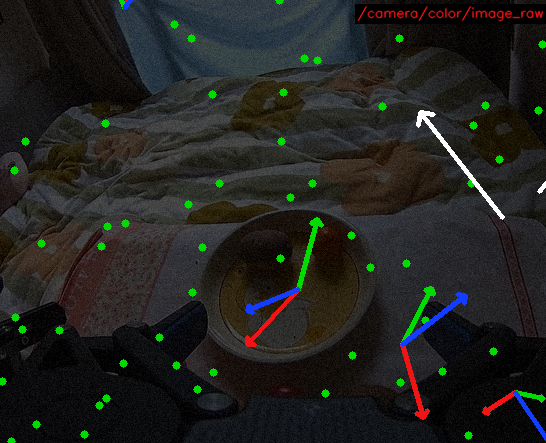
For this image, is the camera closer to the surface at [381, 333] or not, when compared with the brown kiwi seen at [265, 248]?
yes
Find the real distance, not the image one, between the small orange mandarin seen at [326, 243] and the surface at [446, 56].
910 millimetres
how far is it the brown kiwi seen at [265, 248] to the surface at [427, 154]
528 millimetres
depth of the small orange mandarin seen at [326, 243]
370 millimetres
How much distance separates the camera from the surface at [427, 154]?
711 millimetres
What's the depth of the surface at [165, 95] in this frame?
1401 millimetres
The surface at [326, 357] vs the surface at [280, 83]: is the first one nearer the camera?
yes
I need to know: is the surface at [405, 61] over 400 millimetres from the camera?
yes
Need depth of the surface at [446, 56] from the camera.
889 millimetres
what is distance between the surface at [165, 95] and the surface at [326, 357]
1406 millimetres
